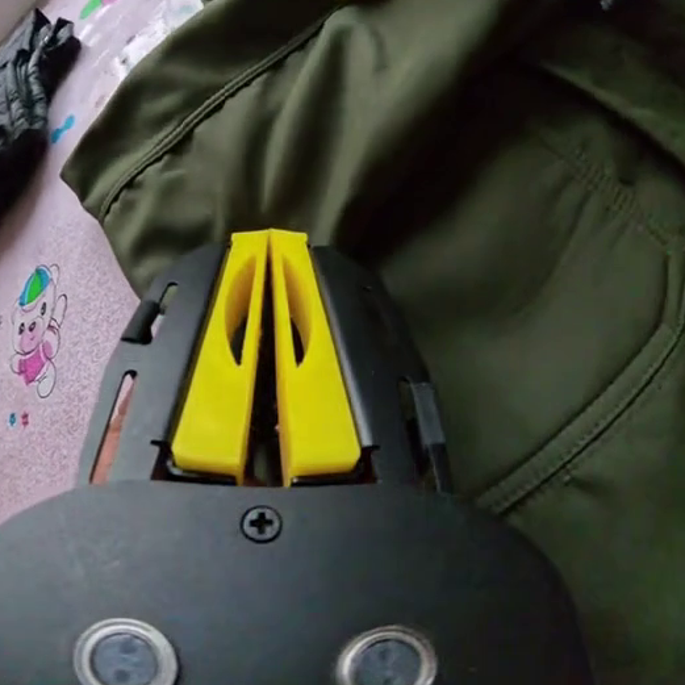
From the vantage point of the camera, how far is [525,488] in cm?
13.1

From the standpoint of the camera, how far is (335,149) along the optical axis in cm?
15.8

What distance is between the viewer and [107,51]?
0.311m

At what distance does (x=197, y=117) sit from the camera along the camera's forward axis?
17.5cm

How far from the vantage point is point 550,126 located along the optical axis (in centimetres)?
13.6

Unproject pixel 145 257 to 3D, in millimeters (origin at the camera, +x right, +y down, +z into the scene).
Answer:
(-113, -46, 186)

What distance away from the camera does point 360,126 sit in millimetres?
147

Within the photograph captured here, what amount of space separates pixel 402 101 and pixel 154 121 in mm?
162

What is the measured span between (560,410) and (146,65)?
0.973 ft

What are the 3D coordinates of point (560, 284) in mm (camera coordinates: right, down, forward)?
(88, -18, 136)

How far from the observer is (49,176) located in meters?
0.299

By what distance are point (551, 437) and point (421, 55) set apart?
16.9 centimetres

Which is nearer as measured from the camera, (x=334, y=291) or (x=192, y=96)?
(x=334, y=291)

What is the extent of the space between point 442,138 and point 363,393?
0.130m

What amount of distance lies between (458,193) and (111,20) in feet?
1.962

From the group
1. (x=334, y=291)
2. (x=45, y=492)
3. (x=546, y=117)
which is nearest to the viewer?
(x=334, y=291)

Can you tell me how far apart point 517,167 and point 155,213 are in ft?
0.616

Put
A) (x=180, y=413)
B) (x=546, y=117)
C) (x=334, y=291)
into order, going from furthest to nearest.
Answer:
1. (x=546, y=117)
2. (x=334, y=291)
3. (x=180, y=413)

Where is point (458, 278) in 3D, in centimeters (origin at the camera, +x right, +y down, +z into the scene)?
(4.8, -2.5, 15.0)

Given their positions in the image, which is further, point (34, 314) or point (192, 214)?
point (34, 314)

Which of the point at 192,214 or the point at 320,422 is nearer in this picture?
the point at 320,422

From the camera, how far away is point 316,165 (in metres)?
0.162

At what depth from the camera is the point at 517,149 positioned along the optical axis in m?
0.141
